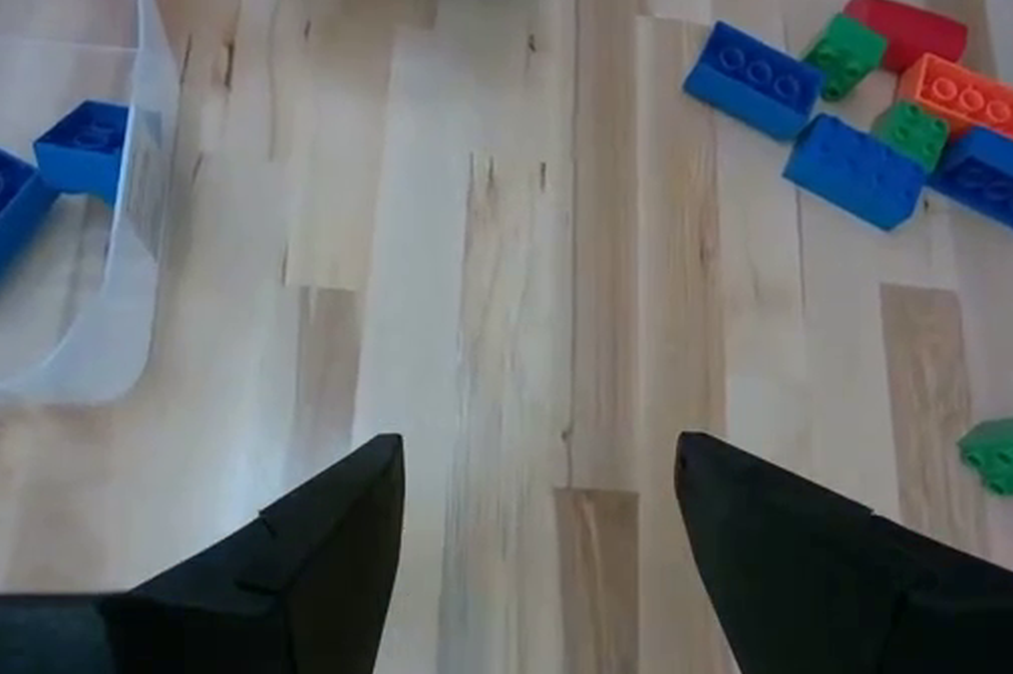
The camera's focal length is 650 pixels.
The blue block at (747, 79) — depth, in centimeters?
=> 33.5 cm.
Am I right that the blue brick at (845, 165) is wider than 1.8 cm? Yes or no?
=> Yes.
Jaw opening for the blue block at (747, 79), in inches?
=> 1.5 in.
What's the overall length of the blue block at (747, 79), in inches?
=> 2.5 in.
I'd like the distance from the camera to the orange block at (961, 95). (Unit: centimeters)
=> 34.6 cm.
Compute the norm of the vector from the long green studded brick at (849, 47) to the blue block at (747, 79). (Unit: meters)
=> 0.057 m.
